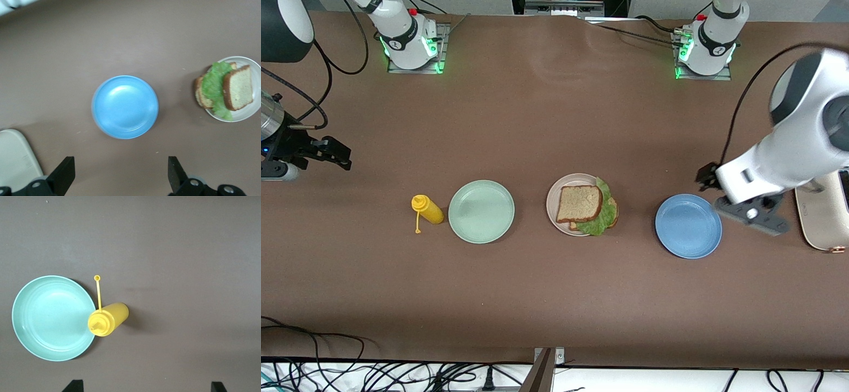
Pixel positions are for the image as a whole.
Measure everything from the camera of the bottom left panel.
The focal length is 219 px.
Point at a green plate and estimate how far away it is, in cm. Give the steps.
Position in the image: (52, 319)
Opposite edges: (51, 360), (54, 275)
Size in pixels = √((54 − 51)² + (360 − 275)²) = 85 px
Physical size ≈ 19.7 cm
Distance from the camera = focal length × physical size / size in pixels = 219 × 19.7 / 85 = 50.8 cm
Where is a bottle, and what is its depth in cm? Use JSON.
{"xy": [109, 320], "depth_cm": 37.0}
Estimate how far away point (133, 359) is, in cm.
52.5
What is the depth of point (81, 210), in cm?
49.3
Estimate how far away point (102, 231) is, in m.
0.496
